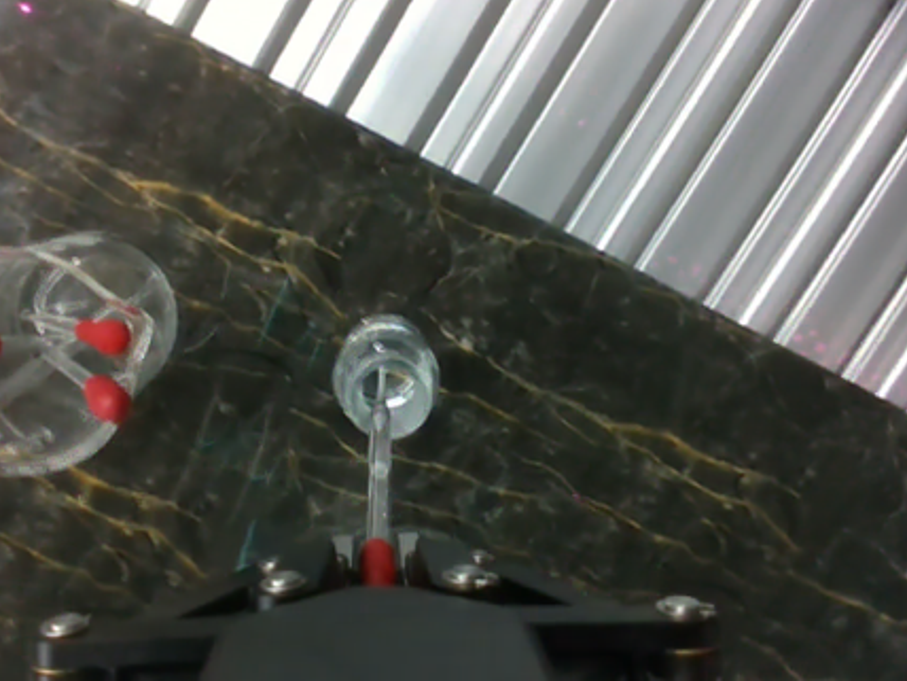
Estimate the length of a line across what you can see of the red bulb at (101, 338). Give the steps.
Actual size ≈ 2.5 cm
Opposite edges: (77, 338), (130, 338)
Size in pixels = 130 - 77 = 53 px
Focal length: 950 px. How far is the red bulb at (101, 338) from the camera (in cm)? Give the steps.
Distance = focal length × actual size / size in pixels = 950 × 2.5 / 53 = 44.8 cm
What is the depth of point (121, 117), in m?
0.461
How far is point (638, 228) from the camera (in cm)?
47.0
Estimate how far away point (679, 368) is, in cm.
47.7
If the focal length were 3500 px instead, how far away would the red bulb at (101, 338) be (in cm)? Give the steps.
Distance = focal length × actual size / size in pixels = 3500 × 2.5 / 53 = 165.1 cm
